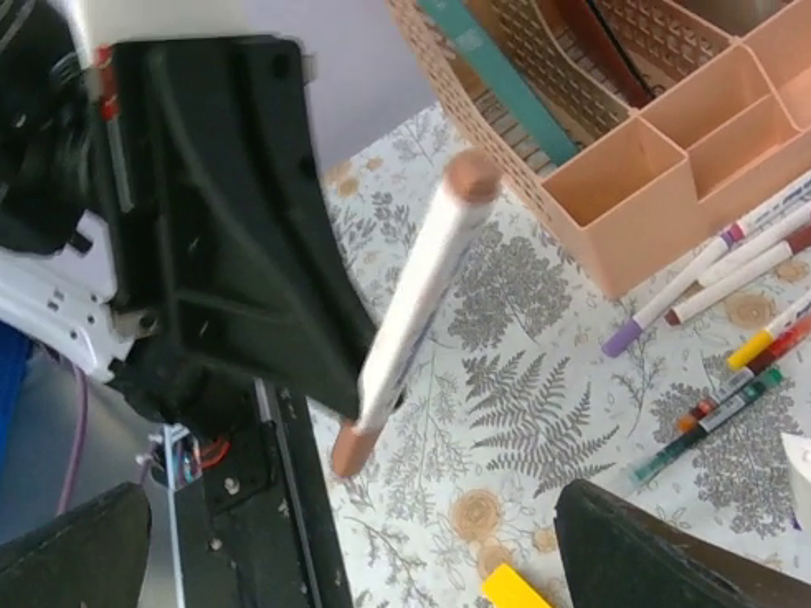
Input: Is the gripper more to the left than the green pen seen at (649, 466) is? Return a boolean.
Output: True
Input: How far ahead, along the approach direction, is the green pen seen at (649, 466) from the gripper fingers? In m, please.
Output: 0.191 metres
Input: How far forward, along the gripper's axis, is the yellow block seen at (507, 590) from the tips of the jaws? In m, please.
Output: 0.123 metres
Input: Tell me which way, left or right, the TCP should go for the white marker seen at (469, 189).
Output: Right
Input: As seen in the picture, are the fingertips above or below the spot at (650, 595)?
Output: Above
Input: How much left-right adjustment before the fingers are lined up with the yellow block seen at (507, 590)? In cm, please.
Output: Right 9.9 centimetres
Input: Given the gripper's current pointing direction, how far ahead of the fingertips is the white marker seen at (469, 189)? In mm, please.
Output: 47 millimetres
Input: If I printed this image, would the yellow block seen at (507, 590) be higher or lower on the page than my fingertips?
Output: Lower
